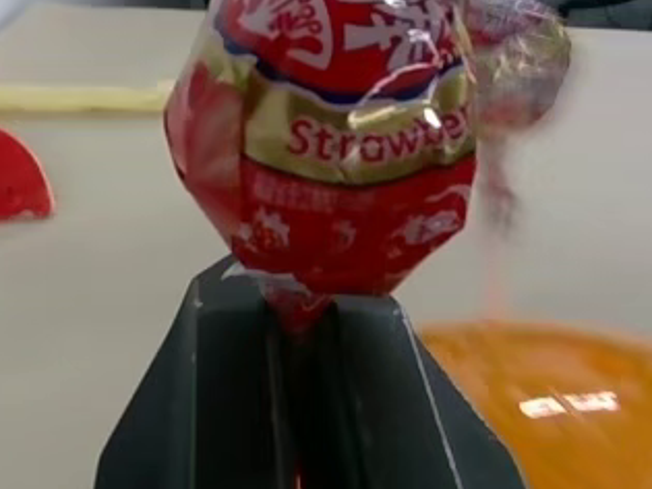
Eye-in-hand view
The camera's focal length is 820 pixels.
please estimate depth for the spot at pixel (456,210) The camera is 7.4 centimeters from the spot at pixel (456,210).
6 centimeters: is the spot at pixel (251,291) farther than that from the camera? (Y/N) Y.
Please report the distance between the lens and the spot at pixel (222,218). I'd estimate 7.3 centimeters.
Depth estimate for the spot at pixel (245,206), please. It's about 7.1 centimeters away.
